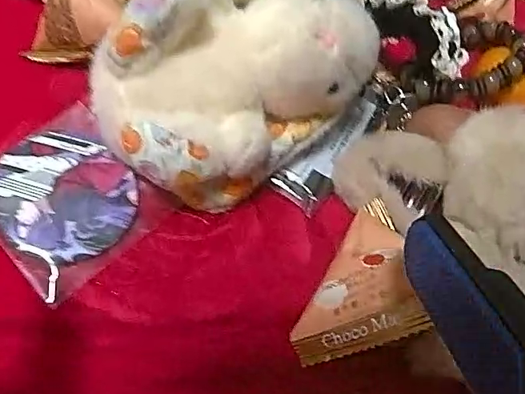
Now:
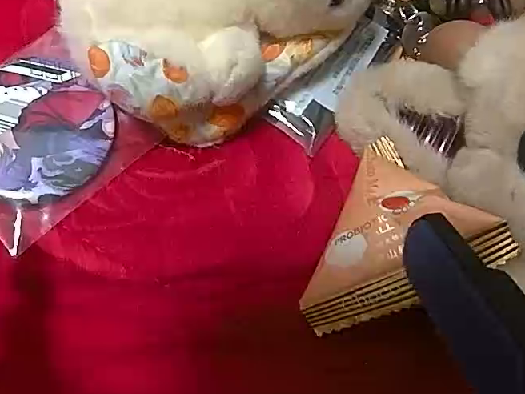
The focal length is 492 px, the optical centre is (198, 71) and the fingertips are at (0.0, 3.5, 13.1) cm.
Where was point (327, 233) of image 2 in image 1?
[317, 281]
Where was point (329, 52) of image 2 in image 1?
[325, 130]
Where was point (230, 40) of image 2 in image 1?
[244, 123]
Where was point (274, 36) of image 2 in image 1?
[278, 117]
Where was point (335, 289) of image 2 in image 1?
[319, 327]
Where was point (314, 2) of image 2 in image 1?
[314, 89]
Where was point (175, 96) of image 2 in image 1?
[197, 171]
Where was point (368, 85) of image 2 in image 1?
[363, 152]
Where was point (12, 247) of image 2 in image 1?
[47, 297]
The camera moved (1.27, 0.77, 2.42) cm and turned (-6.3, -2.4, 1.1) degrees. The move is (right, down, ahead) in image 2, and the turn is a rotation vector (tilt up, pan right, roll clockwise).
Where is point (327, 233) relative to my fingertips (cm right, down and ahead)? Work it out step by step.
Match in image 1: (317, 281)
Lens distortion: too large to triangulate
Estimated depth ≈ 13.8 cm
Right of the camera ≈ 3.9 cm
Down from the camera ≈ 4.8 cm
From the fingertips = (right, down, depth) - fingertips = (3.9, 4.8, 13.8) - (0.0, 3.5, 13.1) = (3.9, 1.3, 0.7) cm
Would the fingertips close on that exact spot? maybe
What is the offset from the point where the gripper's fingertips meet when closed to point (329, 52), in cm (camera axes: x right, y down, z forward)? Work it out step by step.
Match in image 1: (325, 130)
Lens distortion: too large to triangulate
Estimated depth ≈ 15.6 cm
Right of the camera = (x - centre x) · depth / focal length = (329 - 198) · 15.6 / 492 = 4.2 cm
Down from the camera = (y - centre y) · depth / focal length = (52 - 71) · 15.6 / 492 = -0.6 cm
From the fingertips = (right, down, depth) - fingertips = (4.2, -0.6, 15.6) - (0.0, 3.5, 13.1) = (4.2, -4.1, 2.5) cm
Would the fingertips close on that exact spot? no
